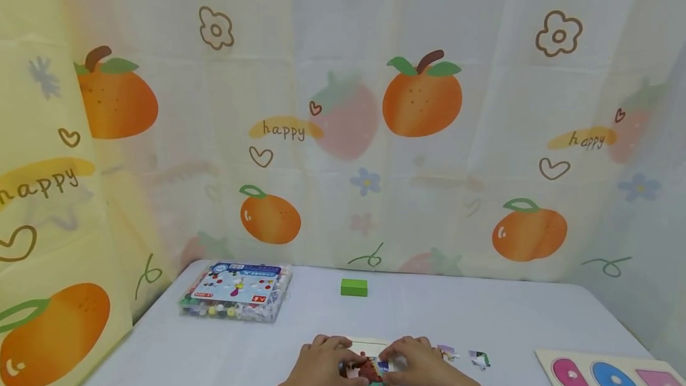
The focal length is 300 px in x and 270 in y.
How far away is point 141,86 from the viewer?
55.6 centimetres

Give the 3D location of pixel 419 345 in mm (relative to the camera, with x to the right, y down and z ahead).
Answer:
(130, 288, 514)

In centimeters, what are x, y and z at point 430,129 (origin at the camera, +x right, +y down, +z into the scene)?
(17.4, -14.2, 61.3)

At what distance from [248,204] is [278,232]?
0.10 meters

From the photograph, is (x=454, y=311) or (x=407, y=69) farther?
(x=454, y=311)

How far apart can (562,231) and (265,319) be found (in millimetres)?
694

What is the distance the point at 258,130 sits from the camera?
630mm

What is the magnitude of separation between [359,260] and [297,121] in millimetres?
403

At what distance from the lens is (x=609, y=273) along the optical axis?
2.455 feet

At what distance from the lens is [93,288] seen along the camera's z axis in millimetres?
470

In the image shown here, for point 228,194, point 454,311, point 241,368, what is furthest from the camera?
point 228,194

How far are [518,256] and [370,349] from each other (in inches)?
17.14

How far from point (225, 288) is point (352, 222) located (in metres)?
0.33

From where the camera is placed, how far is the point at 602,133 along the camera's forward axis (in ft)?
2.00

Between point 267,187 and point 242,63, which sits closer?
point 242,63

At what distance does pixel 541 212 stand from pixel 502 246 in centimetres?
12.2

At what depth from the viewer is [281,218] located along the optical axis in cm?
73.0

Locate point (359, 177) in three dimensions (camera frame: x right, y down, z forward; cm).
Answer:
(3.5, -3.7, 65.9)

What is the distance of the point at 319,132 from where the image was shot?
620 millimetres

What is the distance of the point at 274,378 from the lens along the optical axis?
1.710 feet

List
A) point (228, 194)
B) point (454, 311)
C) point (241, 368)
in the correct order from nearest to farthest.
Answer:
point (241, 368)
point (454, 311)
point (228, 194)

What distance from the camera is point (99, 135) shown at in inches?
22.33
